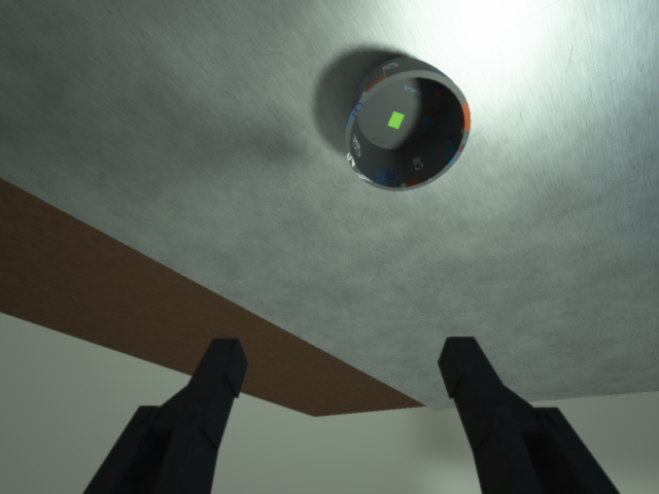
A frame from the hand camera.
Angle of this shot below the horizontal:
43°
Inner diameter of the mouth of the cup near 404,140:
77 mm
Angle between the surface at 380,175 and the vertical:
2°
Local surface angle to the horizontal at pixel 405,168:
86°
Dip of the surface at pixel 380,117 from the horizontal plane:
0°
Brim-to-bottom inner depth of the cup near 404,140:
57 mm
